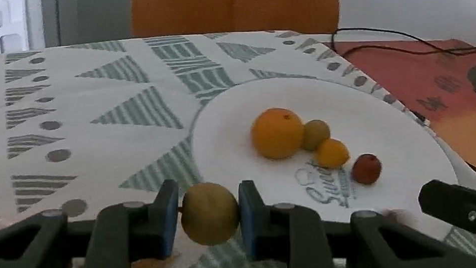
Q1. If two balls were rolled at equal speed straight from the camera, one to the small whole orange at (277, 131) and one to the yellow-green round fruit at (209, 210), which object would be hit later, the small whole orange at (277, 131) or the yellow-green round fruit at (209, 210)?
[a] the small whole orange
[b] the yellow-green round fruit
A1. [a] the small whole orange

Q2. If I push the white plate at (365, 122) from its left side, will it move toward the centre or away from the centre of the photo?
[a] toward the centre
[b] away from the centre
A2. [b] away from the centre

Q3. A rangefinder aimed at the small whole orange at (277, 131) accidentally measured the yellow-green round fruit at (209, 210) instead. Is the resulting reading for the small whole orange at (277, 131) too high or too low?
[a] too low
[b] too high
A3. [a] too low

